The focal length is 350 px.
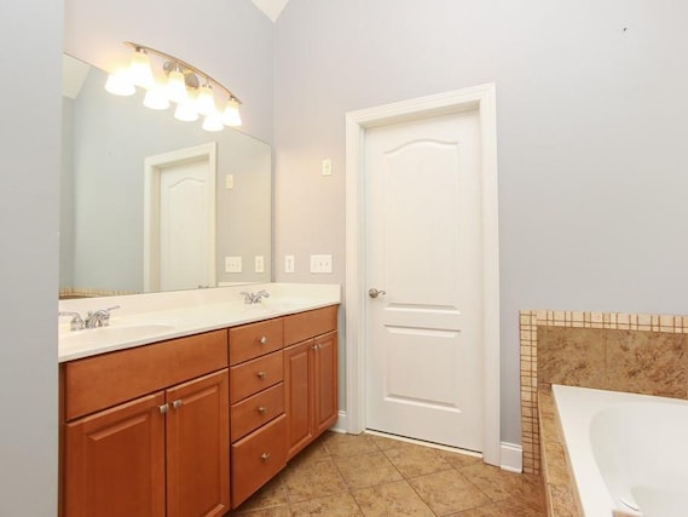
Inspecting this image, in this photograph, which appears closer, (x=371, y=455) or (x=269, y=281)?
(x=371, y=455)

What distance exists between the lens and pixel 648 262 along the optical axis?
1573 millimetres

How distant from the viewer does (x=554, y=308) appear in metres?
1.74

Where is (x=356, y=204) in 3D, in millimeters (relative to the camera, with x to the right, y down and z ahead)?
(78, -348, 2204)

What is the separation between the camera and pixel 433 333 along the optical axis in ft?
6.87

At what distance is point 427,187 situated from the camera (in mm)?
2113

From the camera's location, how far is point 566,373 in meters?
1.72

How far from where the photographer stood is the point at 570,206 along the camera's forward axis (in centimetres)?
170

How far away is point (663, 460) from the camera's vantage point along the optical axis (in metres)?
1.36

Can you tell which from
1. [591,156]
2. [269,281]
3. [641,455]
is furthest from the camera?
[269,281]

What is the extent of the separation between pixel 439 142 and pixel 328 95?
32.6 inches

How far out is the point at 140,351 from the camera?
110cm

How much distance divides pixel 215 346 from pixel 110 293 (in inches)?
23.7

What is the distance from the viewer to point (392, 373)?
2.21 meters

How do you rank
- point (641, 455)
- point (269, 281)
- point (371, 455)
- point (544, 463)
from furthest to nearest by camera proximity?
point (269, 281), point (371, 455), point (641, 455), point (544, 463)

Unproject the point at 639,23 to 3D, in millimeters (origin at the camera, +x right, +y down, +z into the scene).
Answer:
(1368, -1087, 1581)

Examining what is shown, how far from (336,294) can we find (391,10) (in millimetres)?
1806

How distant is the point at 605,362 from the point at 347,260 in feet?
4.74

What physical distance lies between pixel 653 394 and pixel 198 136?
263 centimetres

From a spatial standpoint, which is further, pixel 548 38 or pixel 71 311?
pixel 548 38

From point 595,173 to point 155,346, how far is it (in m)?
2.03

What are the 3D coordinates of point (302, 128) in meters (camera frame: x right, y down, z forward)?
(-0.29, -0.90, 2.41)

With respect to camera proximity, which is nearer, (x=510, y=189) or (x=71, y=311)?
(x=71, y=311)
